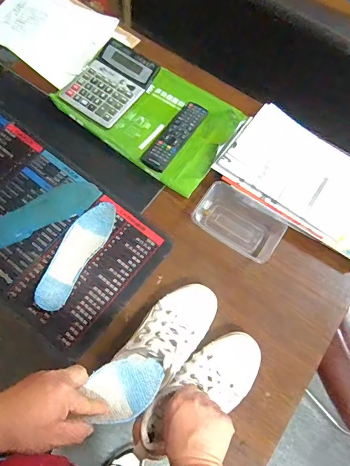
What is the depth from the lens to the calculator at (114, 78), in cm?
80.6
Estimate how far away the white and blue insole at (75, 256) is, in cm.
68.5
